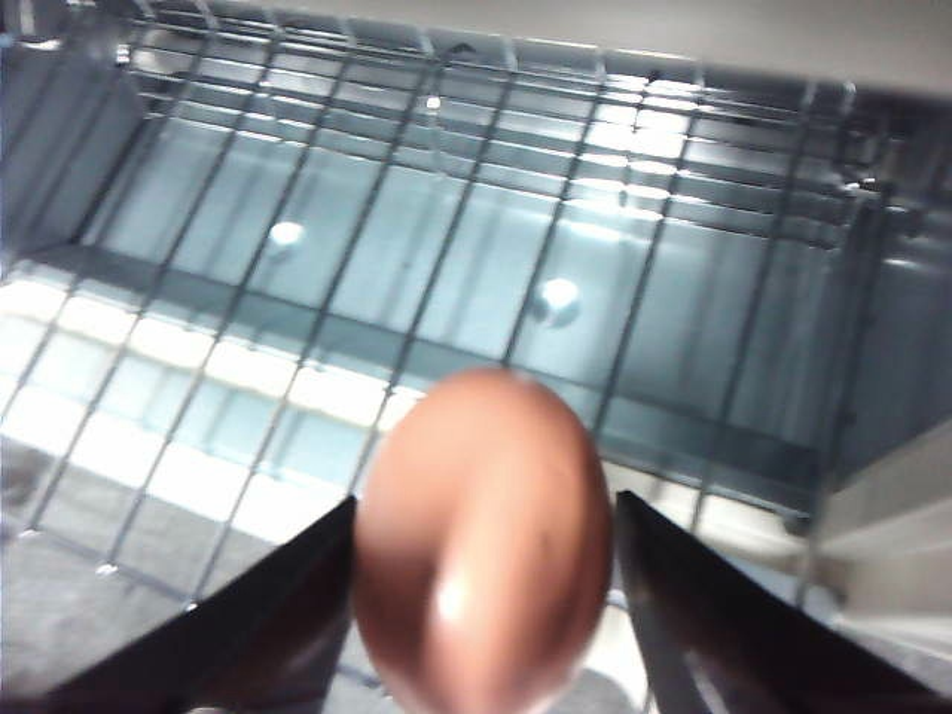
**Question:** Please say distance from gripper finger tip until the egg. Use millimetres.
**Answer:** 25 millimetres

